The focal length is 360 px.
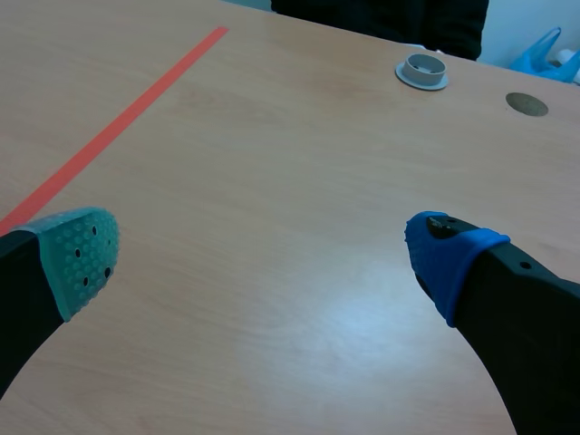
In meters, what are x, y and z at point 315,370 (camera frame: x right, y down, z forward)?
(0.015, 0.113, 0.258)

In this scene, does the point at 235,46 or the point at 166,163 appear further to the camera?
the point at 235,46

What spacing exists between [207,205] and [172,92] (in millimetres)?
193

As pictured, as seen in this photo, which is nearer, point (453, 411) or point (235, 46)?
point (453, 411)

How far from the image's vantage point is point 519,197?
39.4 cm

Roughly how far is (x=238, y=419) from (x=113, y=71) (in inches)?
17.54

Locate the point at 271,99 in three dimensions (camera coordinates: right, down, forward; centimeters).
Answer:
(-3.1, -15.1, 45.8)

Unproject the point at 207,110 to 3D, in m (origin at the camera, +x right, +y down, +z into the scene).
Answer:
(-0.108, -0.129, 0.431)

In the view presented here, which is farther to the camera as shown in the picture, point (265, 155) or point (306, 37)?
point (306, 37)

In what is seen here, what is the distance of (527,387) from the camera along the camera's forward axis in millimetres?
71

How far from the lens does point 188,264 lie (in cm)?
30.0

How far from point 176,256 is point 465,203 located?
11.75 inches

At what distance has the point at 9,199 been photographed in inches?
12.65

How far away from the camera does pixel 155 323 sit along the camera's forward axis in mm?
267

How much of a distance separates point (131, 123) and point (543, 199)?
1.557 feet

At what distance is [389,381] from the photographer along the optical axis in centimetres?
25.8

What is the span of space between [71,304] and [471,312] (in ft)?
0.340

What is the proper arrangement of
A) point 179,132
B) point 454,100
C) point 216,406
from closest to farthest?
point 216,406 < point 179,132 < point 454,100

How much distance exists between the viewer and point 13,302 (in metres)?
0.077

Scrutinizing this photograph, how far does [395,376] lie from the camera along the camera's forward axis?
0.856 feet

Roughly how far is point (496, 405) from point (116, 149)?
41.4 cm

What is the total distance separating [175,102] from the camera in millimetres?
433

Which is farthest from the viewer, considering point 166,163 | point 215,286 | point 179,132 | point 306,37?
point 306,37
